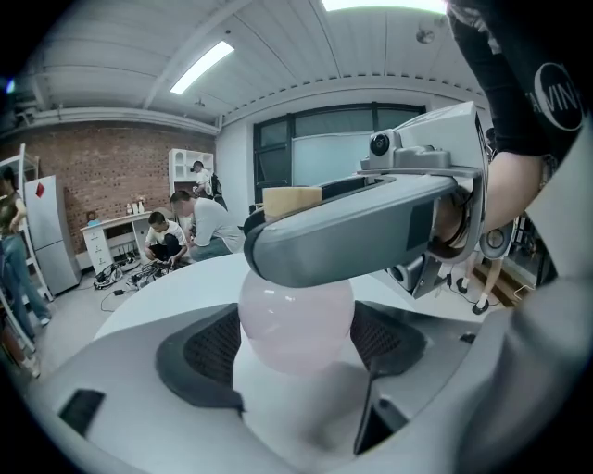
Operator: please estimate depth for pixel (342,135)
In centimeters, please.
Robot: 217.0 cm
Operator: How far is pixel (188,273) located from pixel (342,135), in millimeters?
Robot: 2919 mm
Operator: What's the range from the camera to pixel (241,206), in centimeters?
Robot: 314.9 cm
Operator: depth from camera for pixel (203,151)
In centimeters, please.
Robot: 271.9 cm
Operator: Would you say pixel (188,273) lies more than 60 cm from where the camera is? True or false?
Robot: False
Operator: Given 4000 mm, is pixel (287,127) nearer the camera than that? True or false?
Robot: True
